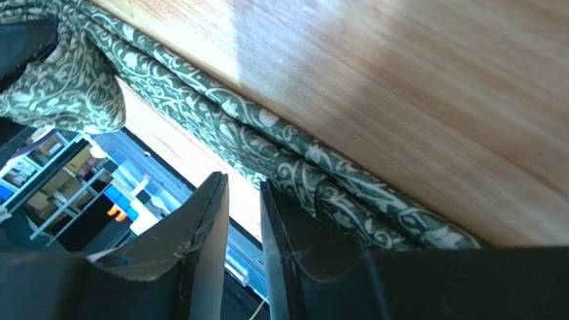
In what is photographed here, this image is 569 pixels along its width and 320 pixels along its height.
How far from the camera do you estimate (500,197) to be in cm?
6.9

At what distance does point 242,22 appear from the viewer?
0.261 feet

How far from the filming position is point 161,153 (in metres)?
0.318

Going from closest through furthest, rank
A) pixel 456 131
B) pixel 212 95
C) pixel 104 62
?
1. pixel 456 131
2. pixel 212 95
3. pixel 104 62

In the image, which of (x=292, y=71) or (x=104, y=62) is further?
(x=104, y=62)

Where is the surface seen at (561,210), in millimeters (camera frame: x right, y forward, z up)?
(38, 62, -7)

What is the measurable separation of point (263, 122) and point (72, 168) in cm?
378.8

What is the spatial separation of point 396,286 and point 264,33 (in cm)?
5.5

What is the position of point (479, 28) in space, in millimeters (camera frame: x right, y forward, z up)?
(21, 47, 14)

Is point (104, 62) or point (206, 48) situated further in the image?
point (104, 62)

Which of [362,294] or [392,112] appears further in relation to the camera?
[392,112]

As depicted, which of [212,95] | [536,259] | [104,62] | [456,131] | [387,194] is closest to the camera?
[536,259]

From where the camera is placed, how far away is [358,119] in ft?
0.259

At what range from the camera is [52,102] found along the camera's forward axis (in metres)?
0.144

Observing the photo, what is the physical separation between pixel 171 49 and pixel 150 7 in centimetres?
1.7

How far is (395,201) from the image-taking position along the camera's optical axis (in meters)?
0.088

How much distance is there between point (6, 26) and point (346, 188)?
0.457 feet

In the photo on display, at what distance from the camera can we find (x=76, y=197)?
345.7 centimetres

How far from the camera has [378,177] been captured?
0.092m

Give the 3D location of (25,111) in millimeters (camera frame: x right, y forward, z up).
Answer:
(-95, 144, 18)

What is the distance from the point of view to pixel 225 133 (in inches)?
4.63

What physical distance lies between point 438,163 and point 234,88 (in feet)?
0.188

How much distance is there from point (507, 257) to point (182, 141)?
0.635ft
